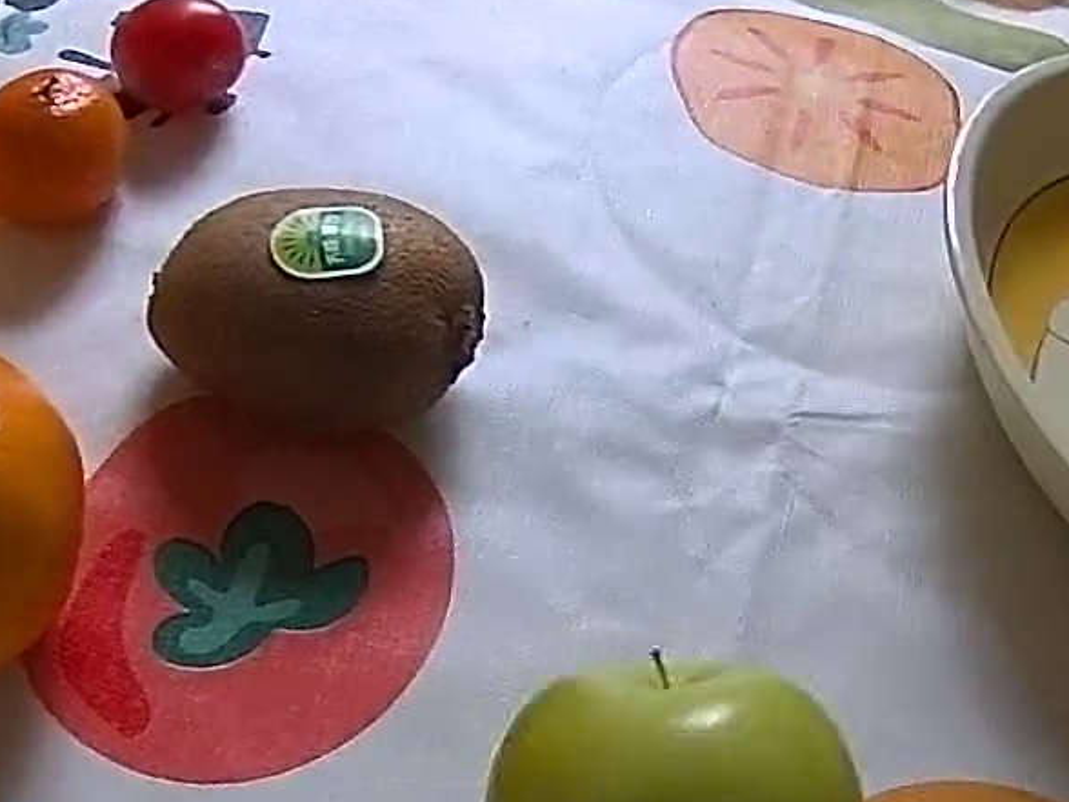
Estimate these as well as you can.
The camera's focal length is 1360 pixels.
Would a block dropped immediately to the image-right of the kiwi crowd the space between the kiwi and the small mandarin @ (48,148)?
No.
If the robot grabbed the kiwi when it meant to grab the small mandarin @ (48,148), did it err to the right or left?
Right.
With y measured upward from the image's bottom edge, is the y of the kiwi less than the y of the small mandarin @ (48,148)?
Yes.
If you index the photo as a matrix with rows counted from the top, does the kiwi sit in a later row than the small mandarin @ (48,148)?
Yes.
